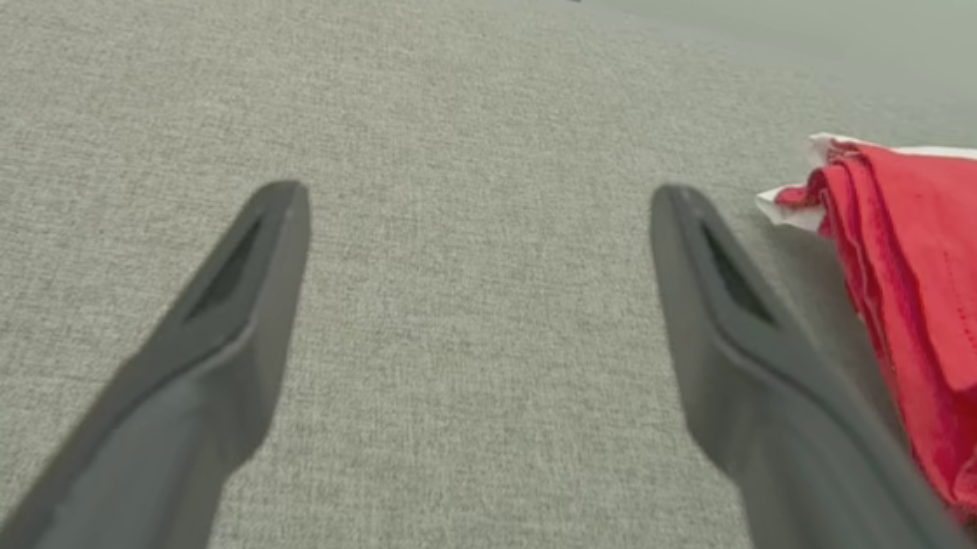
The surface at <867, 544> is 0.129m above the tabletop.
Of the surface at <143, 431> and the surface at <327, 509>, the surface at <143, 431> is higher.
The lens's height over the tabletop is 0.181m.
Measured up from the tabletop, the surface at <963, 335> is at 0.043m.
